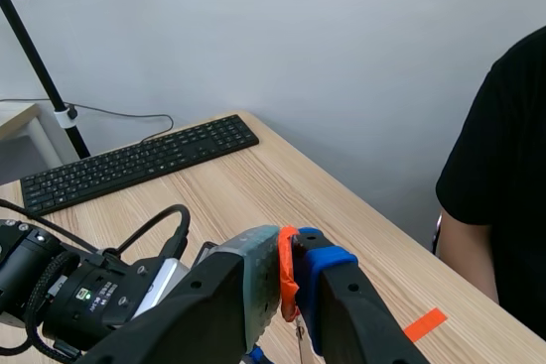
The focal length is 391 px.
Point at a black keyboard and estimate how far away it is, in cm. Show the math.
Position in the image: (138, 161)
Edge pixels: (23, 199), (249, 130)
Span in pixels = √((249 − 23)² + (199 − 130)²) = 236 px
Actual span ≈ 41.3 cm
Depth = focal length × actual span ÷ span in pixels = 391 × 41.3 ÷ 236 = 68.4 cm
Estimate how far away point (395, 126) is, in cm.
87.7
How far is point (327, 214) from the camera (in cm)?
61.5
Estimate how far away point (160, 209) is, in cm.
63.5
